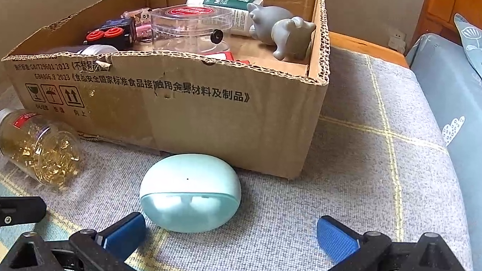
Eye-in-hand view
[request] How long would a straight line from the jar seen at x=36, y=148 to the mint-green earbud case seen at x=190, y=192 be (m)? Roughly is fine. Use a full sentence.
[reply] The distance from the jar to the mint-green earbud case is 0.12 metres.
[request] Jaw opening for the mint-green earbud case (m)? Roughly is fine. Tell me briefly.
[reply] For the mint-green earbud case, the width is 0.06 metres.
